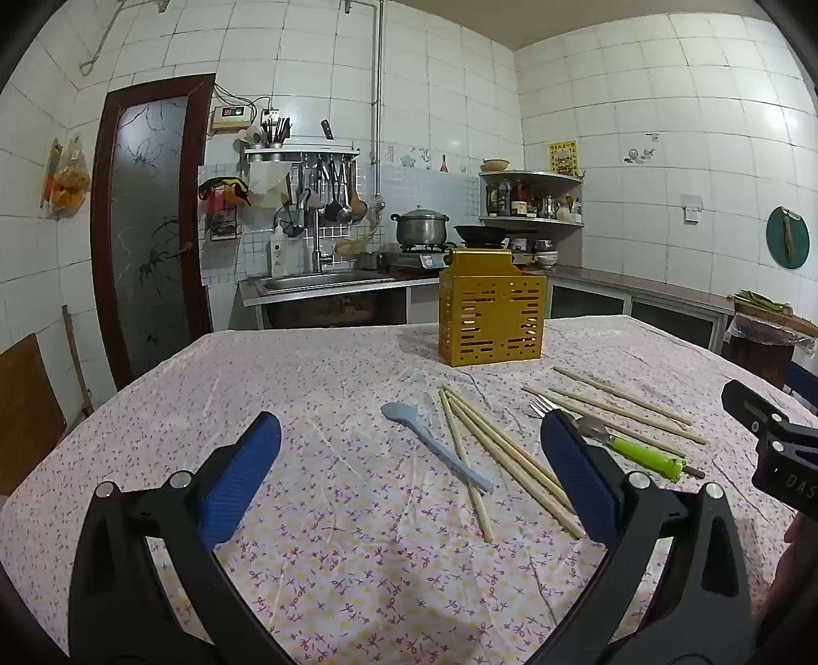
Relative to the pale blue spoon seen at (399, 412), where is the pot seen at (418, 227) along the camera's left/right, up/down and forward/back axes?
right: 5.9cm / up: 54.9cm / forward: 109.6cm
Does the pot seen at (418, 227) measure less than 60cm in width?
yes
